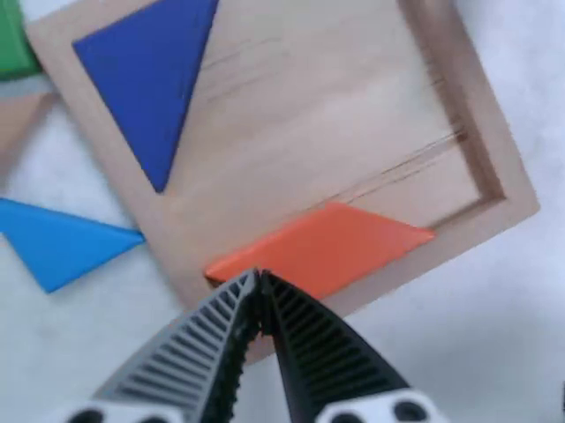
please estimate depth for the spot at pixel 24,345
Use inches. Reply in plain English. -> The depth is 5.2 inches.
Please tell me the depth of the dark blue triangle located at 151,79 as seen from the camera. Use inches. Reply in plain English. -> Around 4.6 inches.
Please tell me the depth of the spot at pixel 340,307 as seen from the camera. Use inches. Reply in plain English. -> Estimated at 5.1 inches.
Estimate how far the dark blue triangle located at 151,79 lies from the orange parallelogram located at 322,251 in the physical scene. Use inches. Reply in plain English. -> ~2.9 inches
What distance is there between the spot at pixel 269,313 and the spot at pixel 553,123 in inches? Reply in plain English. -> It's about 4.5 inches.
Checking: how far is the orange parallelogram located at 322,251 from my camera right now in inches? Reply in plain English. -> Looks like 5.1 inches.
